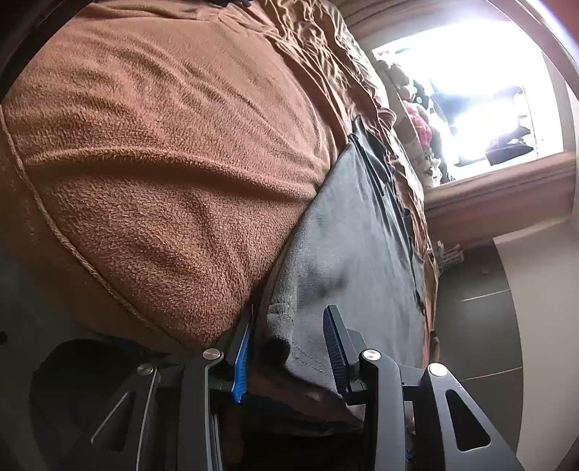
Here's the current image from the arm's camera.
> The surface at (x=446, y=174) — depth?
62.0 in
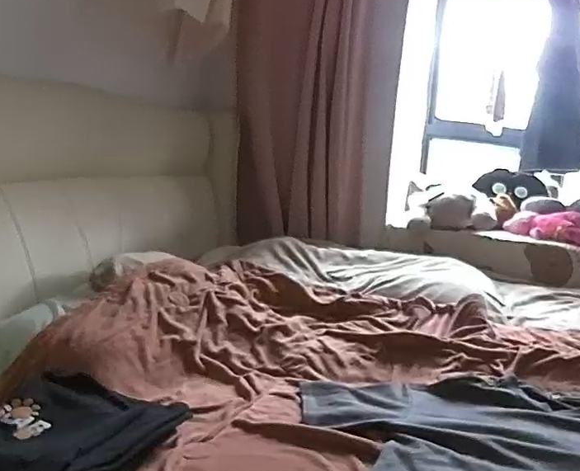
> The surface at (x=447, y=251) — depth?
72.2 in
